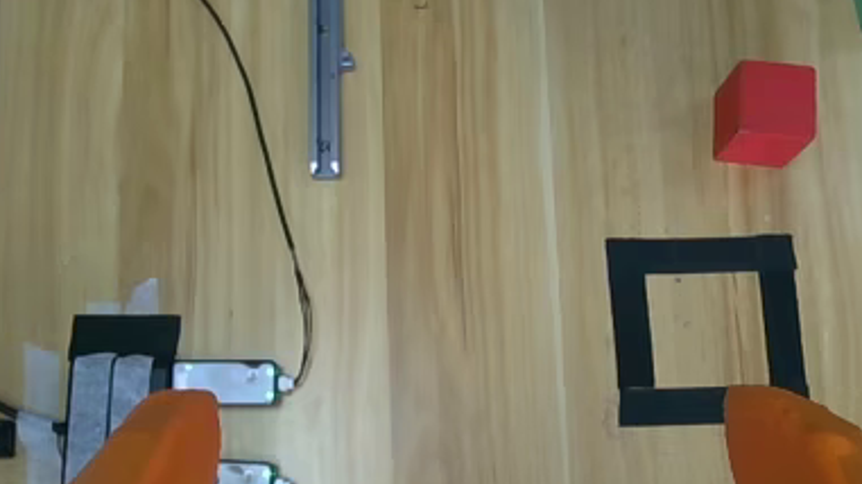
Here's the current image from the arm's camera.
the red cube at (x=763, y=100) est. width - 50 millimetres.
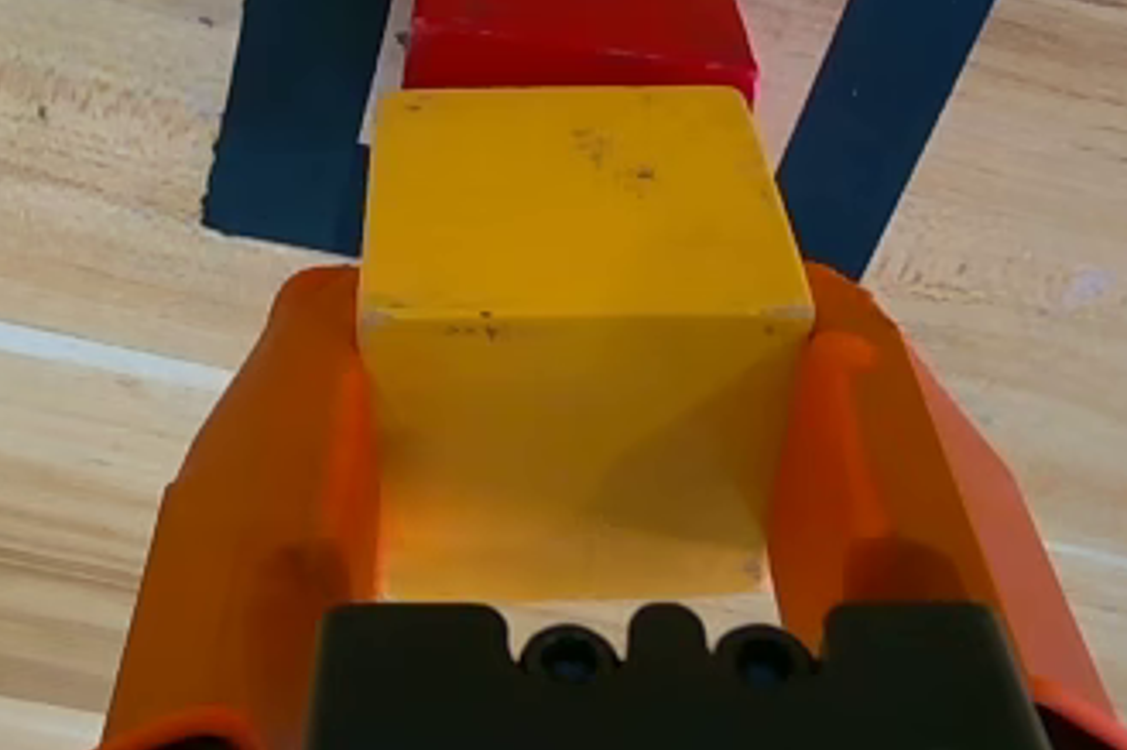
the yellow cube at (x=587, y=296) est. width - 40 millimetres.
